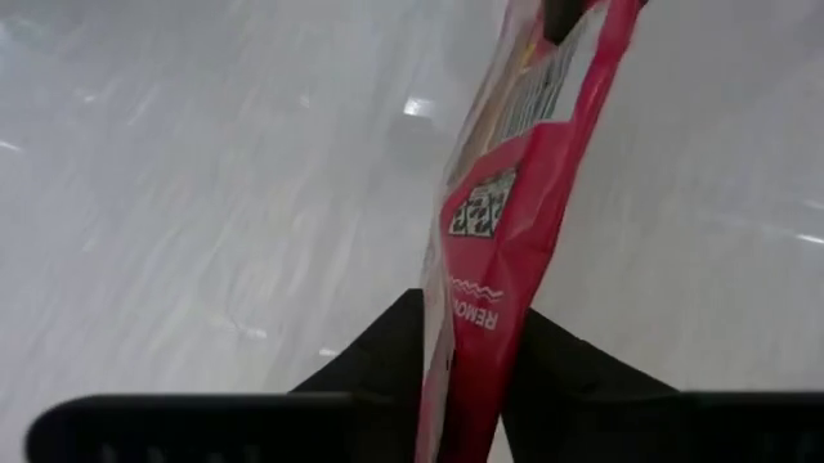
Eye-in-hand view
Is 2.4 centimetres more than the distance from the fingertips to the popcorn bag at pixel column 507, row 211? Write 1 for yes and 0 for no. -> 0
